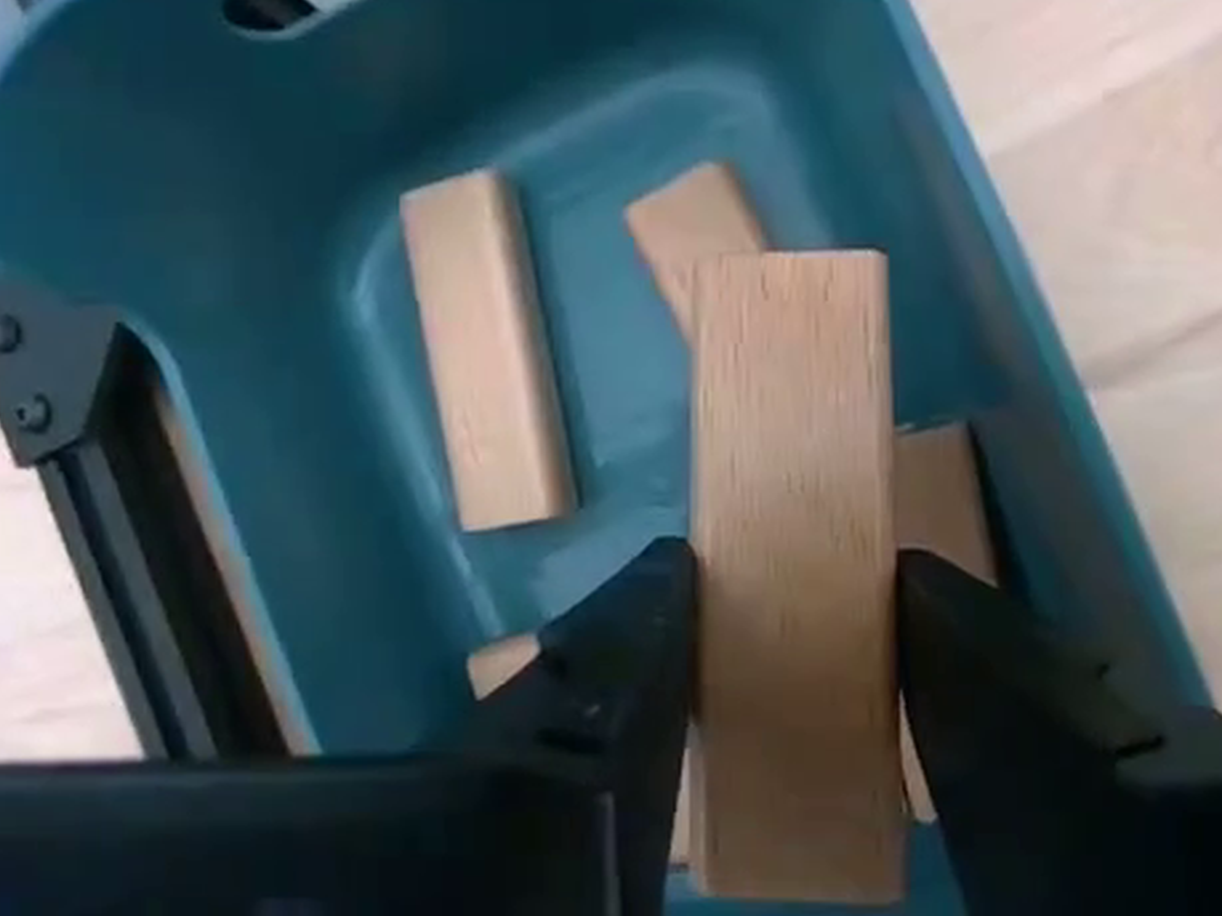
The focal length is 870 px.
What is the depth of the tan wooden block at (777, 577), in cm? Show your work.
Actual span ≈ 2.2 cm
Opposite edges: (701, 578), (893, 577)
Span in the image = √((893 − 701)² + (578 − 577)²) = 192 px
Depth = focal length × actual span / span in the image = 870 × 2.2 / 192 = 10.0 cm
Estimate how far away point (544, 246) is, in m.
0.199
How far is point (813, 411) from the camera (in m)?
0.102
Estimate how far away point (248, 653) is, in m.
0.213
